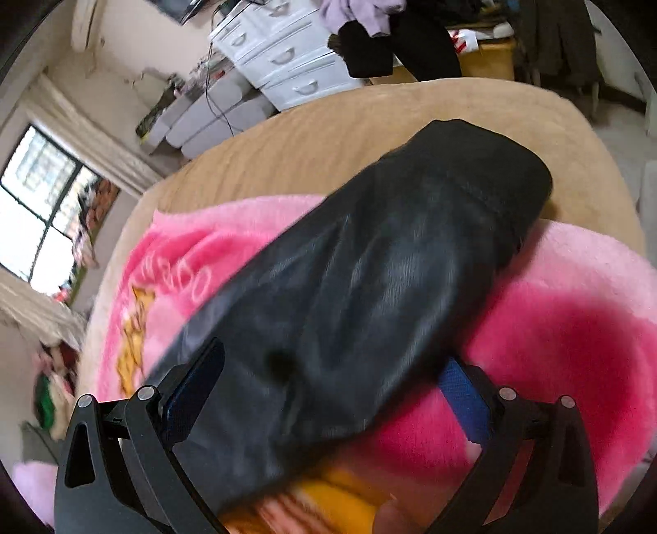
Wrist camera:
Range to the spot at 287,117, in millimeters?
Approx. 266 millimeters.
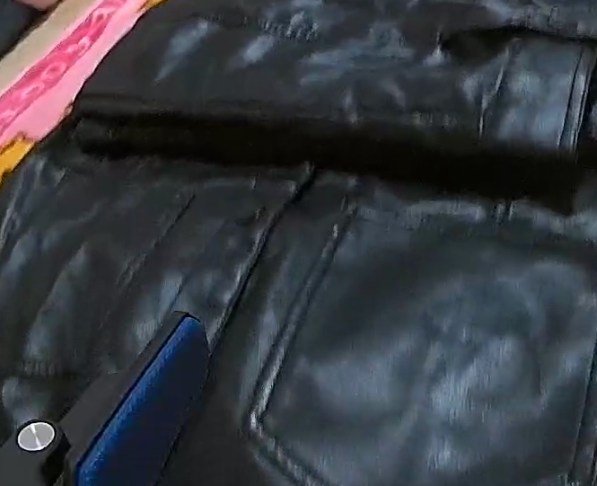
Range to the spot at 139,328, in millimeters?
Approx. 256 millimeters.
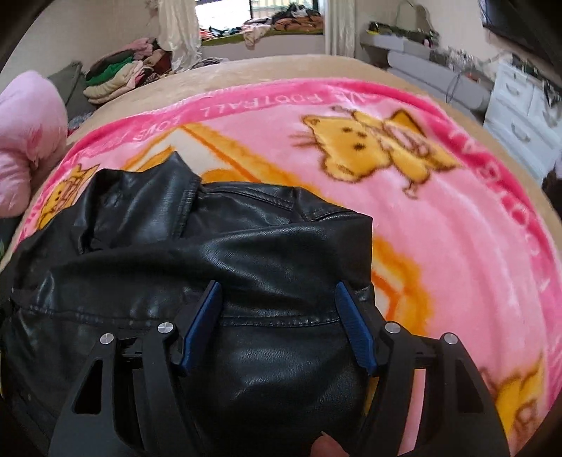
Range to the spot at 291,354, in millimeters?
Approx. 95 millimeters.
